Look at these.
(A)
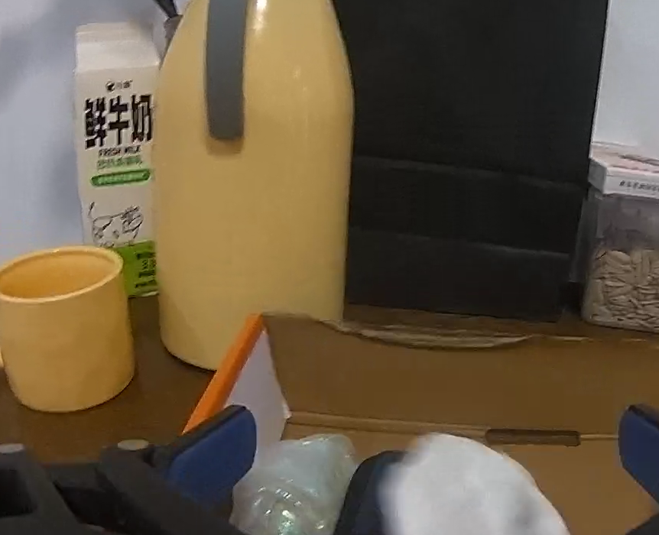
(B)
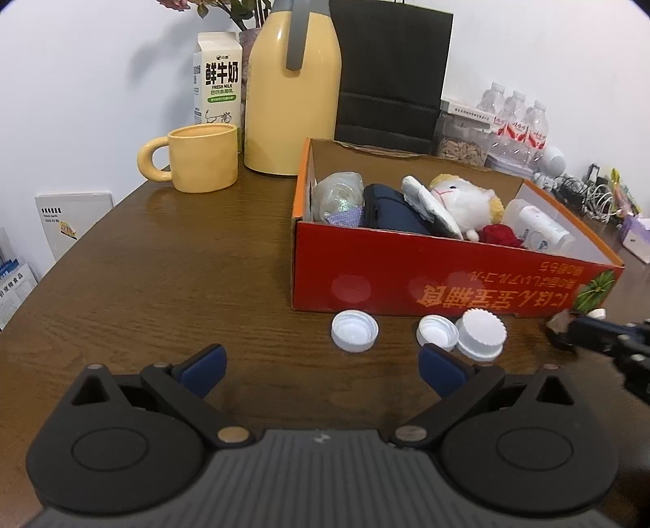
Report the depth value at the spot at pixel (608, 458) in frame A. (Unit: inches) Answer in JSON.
{"estimate_in": 11.5}
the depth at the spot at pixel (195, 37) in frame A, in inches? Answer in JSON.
{"estimate_in": 12.7}
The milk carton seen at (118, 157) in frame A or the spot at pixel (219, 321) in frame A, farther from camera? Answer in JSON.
{"estimate": "milk carton seen at (118, 157) in frame A"}
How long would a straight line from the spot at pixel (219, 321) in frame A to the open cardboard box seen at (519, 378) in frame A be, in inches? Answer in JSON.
{"estimate_in": 7.5}
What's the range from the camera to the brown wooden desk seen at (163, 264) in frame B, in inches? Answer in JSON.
{"estimate_in": 9.4}
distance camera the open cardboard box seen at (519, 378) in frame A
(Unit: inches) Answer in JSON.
{"estimate_in": 11.9}
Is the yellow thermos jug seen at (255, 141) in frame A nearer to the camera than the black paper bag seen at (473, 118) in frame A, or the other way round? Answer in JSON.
{"estimate": "yellow thermos jug"}
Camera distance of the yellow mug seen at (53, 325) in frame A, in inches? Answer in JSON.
{"estimate_in": 12.1}
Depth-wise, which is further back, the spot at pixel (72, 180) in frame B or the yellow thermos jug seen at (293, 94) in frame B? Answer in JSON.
{"estimate": "spot at pixel (72, 180) in frame B"}
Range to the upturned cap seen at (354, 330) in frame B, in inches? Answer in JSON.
{"estimate_in": 7.5}
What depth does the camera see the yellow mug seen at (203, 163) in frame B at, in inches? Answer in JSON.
{"estimate_in": 13.4}
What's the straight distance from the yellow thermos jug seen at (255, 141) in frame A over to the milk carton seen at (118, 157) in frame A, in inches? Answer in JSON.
{"estimate_in": 6.9}
